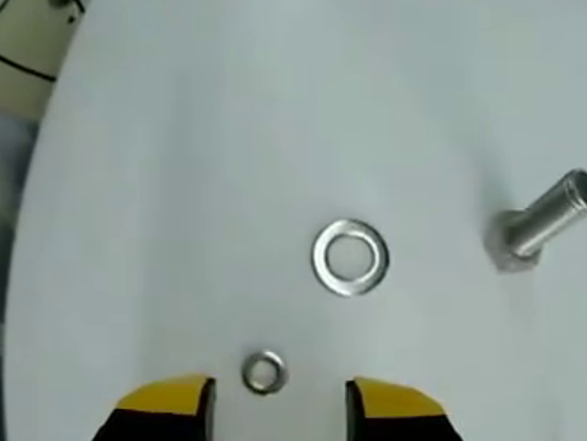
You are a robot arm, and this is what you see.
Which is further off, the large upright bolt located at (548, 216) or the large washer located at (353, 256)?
large washer

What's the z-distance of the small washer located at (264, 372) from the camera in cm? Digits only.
15.1

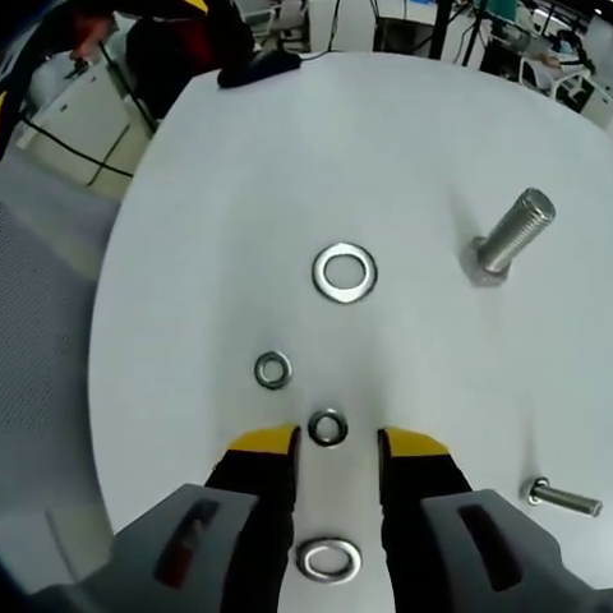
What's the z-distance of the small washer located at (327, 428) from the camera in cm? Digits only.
12.3

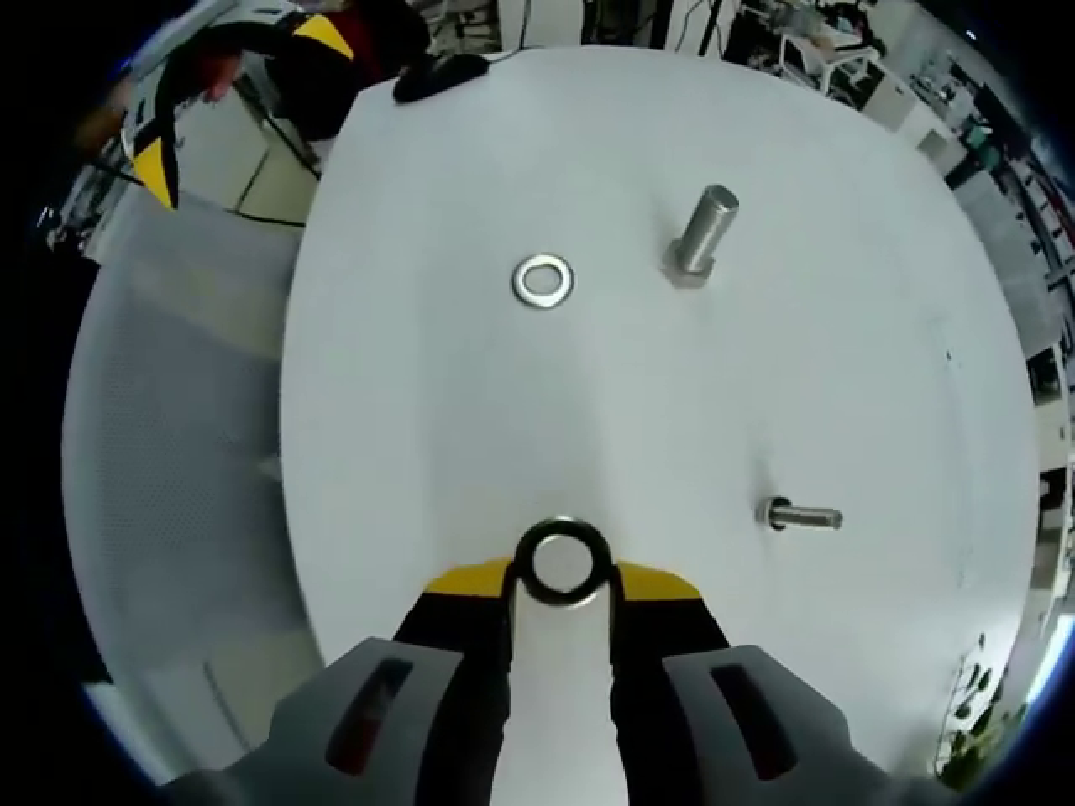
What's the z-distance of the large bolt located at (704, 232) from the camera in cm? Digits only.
15.3

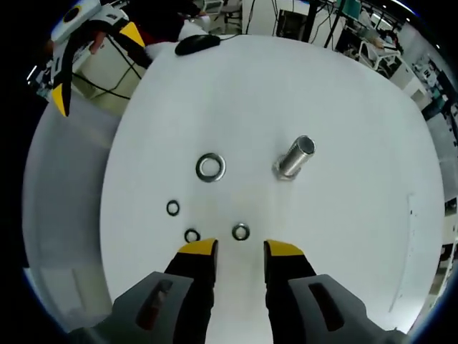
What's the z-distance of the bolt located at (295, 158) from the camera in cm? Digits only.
12.5

